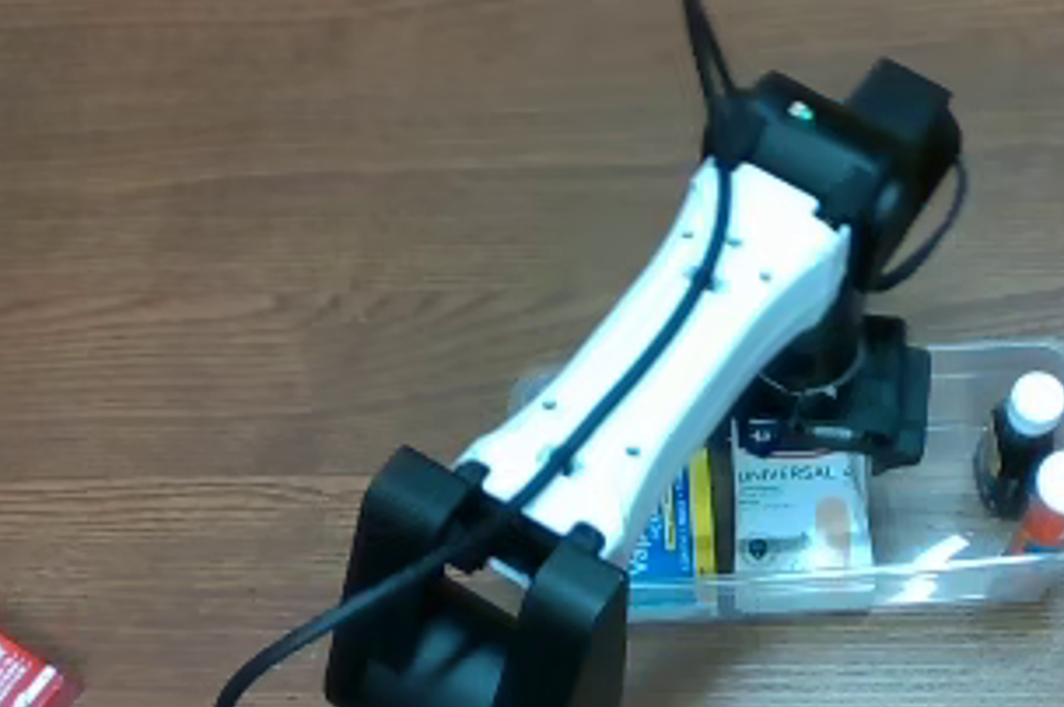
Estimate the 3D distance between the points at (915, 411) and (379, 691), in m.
0.339
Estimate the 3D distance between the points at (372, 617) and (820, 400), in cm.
28.9
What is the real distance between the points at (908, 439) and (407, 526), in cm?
33.5
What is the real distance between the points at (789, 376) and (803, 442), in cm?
5.4
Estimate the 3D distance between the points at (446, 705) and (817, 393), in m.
0.275
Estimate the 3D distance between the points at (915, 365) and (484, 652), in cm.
33.8
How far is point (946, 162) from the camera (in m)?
0.737
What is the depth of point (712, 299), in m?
0.576
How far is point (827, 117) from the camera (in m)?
0.626
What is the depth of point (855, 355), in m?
0.753
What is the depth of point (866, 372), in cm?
78.8
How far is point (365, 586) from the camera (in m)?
0.538
